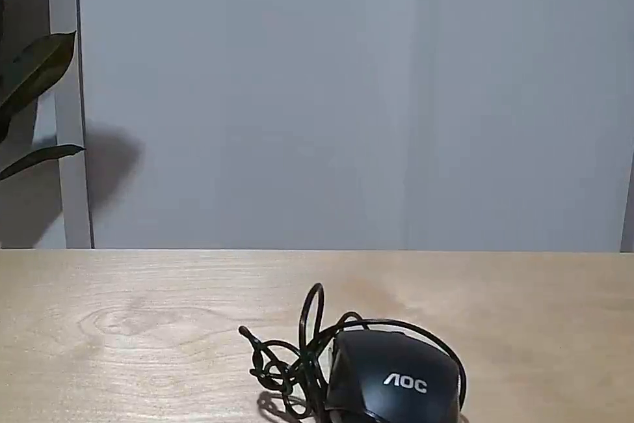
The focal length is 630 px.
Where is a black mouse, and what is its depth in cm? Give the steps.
Location: (395, 388)
Opposite edges: (325, 394), (462, 394)
Span in the image = 462 - 325 = 137 px
Real span ~ 5.4 cm
Distance = focal length * real span / span in the image = 630 * 5.4 / 137 = 24.8 cm
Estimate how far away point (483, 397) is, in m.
0.325
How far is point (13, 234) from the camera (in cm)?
132.9
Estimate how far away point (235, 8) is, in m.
1.418
